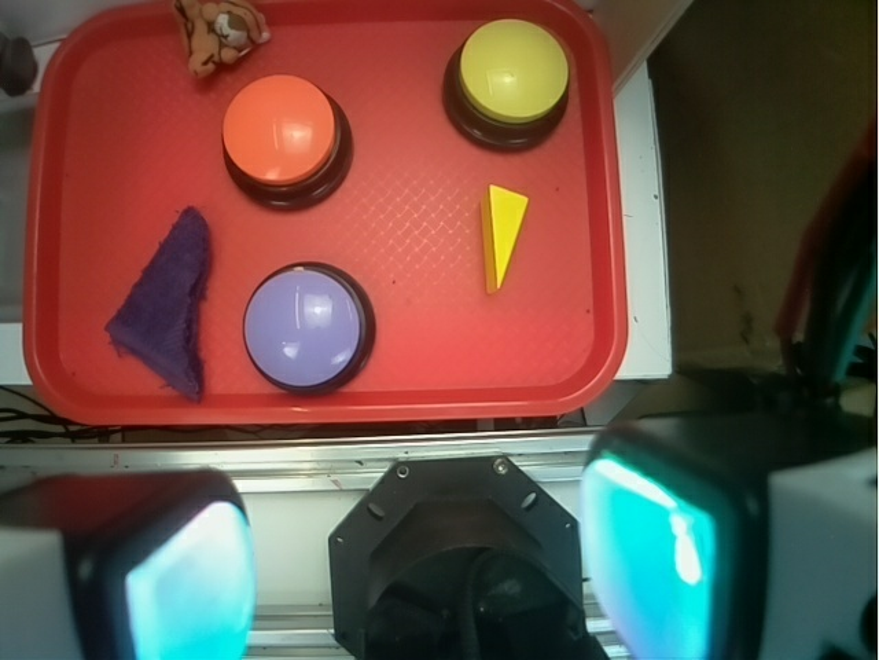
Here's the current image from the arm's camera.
(1) Please check if the lavender-blue button near (308, 327)'s width goes beyond 6.9 inches.
Solution: no
(2) What distance is there between the lavender-blue button near (308, 327) and the pale desk near (643, 234) in inches? Round it.
Solution: 9 inches
(3) The tray near (604, 345) is how far from the camera in inches? Round it.
Solution: 12 inches
(4) What's the as-the-crow-flies distance from the yellow wedge near (501, 237) to the yellow button near (511, 81) in inches? Round it.
Solution: 4 inches
